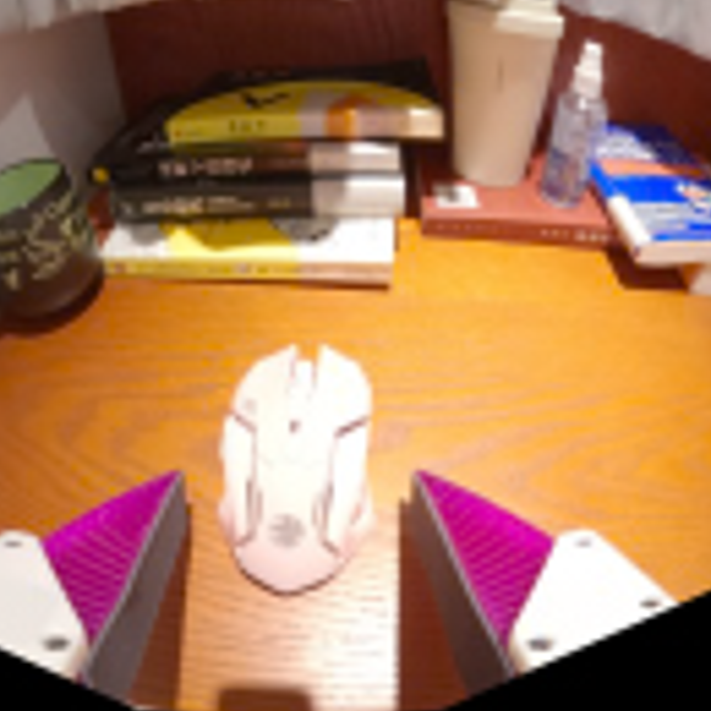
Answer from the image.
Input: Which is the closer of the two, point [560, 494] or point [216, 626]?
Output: point [216, 626]
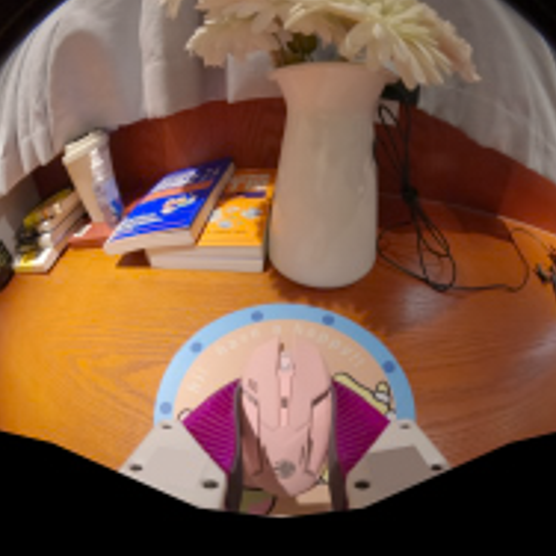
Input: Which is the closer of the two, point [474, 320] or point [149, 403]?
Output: point [149, 403]
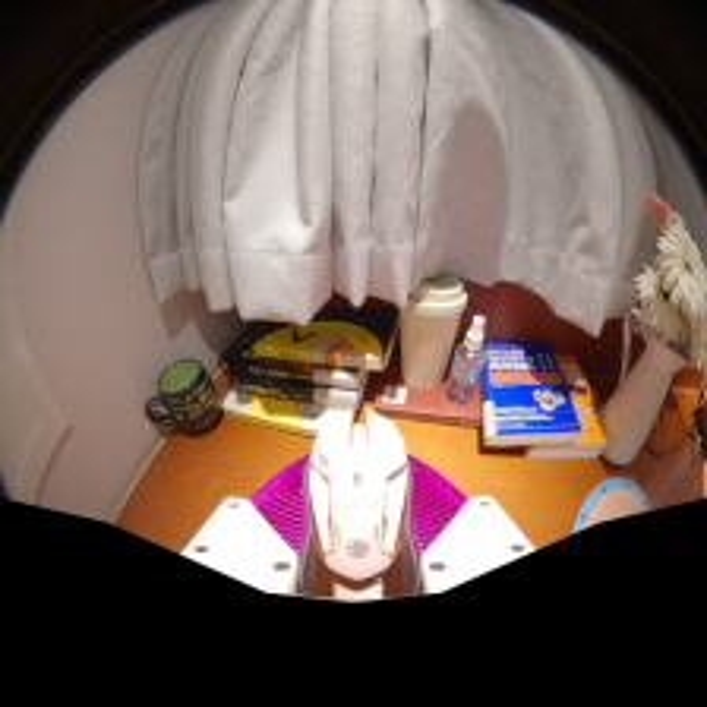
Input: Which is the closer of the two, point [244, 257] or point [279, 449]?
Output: point [244, 257]
